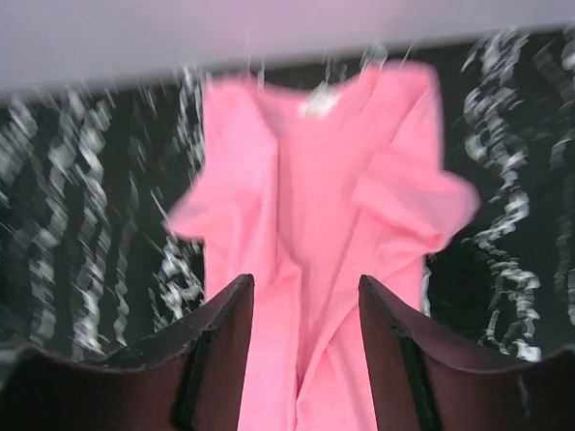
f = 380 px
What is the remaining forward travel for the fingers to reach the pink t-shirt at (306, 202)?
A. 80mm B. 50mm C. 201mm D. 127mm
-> C
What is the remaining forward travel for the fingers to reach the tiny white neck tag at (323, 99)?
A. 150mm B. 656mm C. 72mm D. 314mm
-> D
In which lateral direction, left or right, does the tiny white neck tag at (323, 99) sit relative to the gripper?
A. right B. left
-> A
